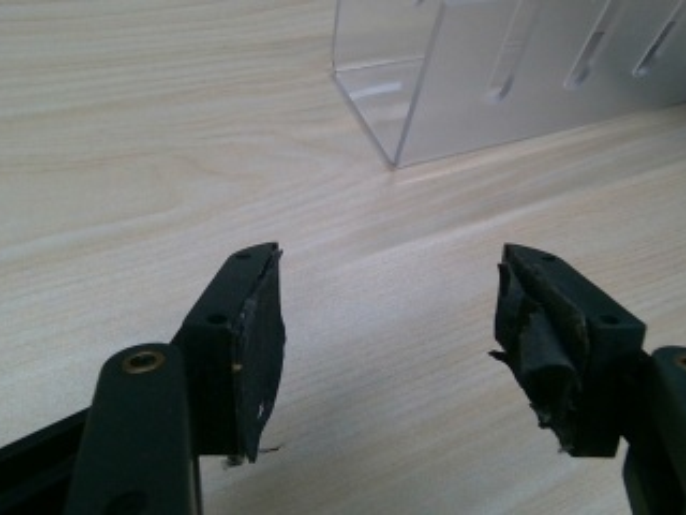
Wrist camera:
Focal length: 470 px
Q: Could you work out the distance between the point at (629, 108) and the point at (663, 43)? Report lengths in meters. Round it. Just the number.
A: 0.04
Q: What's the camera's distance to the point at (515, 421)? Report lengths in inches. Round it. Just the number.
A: 6
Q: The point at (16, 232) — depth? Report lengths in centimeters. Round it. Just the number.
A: 16
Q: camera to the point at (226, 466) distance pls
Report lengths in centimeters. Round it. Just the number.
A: 13
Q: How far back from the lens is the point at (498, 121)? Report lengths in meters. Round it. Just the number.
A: 0.20
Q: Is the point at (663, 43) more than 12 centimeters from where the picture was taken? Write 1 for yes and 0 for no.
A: 1
